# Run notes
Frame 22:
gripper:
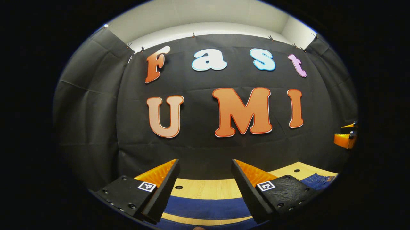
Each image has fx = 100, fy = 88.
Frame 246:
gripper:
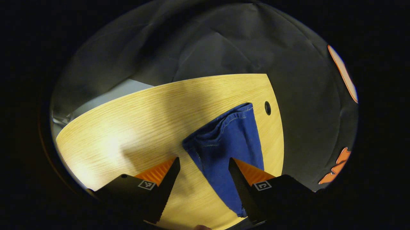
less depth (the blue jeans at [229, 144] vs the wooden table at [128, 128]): The wooden table.
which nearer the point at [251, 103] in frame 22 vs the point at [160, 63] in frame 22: The point at [251, 103] in frame 22.
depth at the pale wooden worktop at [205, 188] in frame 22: 53.0 cm.
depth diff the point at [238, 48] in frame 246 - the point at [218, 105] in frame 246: 14.8 cm.
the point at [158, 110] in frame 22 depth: 62.0 cm.
